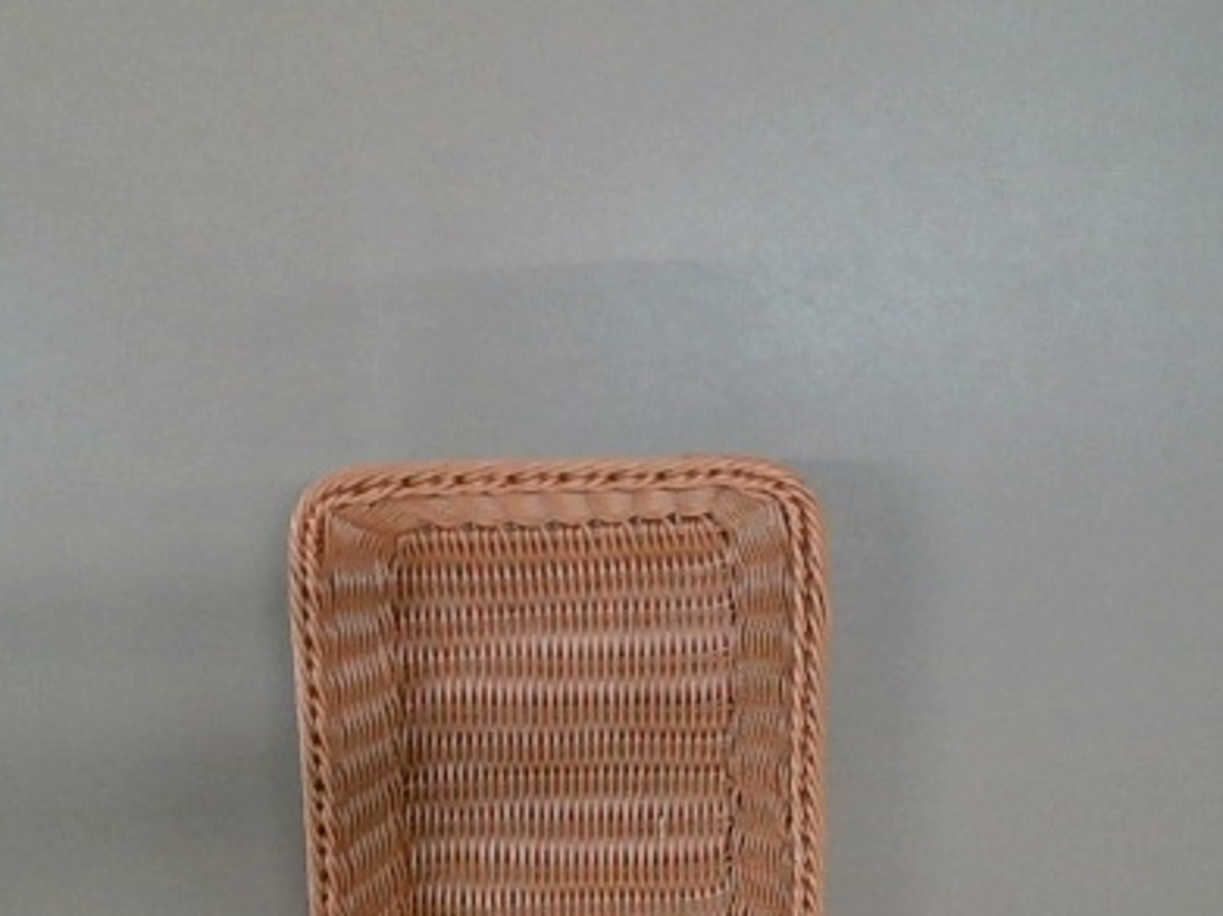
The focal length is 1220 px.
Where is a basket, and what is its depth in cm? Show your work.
Pixel: (564, 658)
Endpoints: (306, 814), (822, 801)
Size in the image = √((822 − 306)² + (814 − 801)²) = 516 px
Real size ≈ 24.5 cm
Distance = focal length × real size / size in the image = 1220 × 24.5 / 516 = 57.9 cm
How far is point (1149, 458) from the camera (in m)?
0.596
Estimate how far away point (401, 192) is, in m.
0.590
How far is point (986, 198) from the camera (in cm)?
58.1
